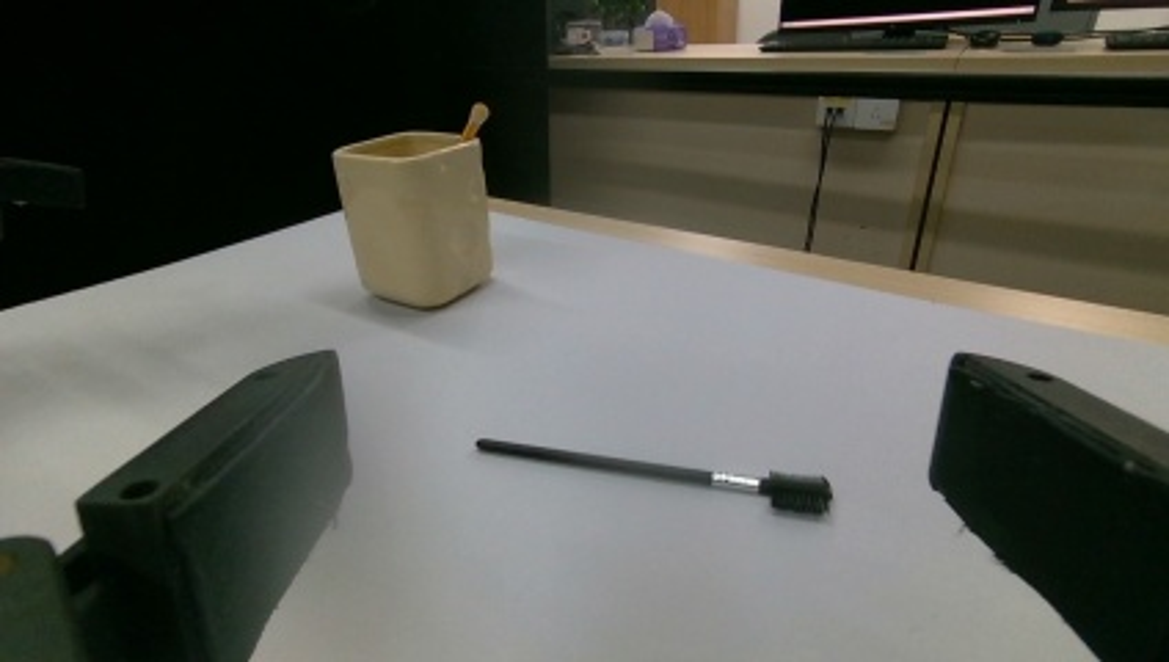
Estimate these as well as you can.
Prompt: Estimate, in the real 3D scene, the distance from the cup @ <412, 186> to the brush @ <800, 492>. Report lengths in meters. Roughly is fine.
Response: Approximately 0.29 meters.

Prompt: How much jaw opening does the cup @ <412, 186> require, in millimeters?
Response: Maybe 97 millimeters.

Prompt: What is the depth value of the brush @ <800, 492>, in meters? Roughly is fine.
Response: About 0.25 meters from the camera.

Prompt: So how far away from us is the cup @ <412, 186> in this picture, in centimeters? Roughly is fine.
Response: It's roughly 39 centimeters from the lens.

